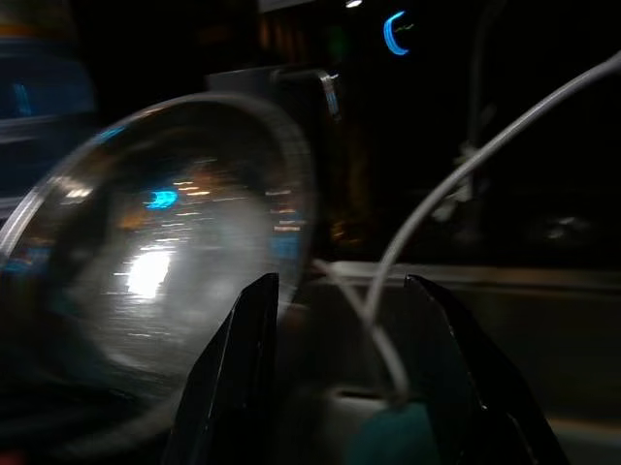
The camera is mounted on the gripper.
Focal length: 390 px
From where the picture was taken, the surface at [431, 296] is about 9.5 cm away.
distance from the bowl at [166, 252] to the surface at [363, 436] is roughly 40.9 cm
Measured from the camera, the bowl at [166, 252] is 19.0 cm away.
Measured from the camera, the surface at [196, 248] sits behind the surface at [199, 409] by 11.8 cm.
The image puts the surface at [49, 218] at a depth of 20.9 cm.
In terms of distance to the camera, between the surface at [71, 213] and the surface at [363, 436] the larger belongs to the surface at [363, 436].
The scene depth at the surface at [342, 183] is 50.2 cm.
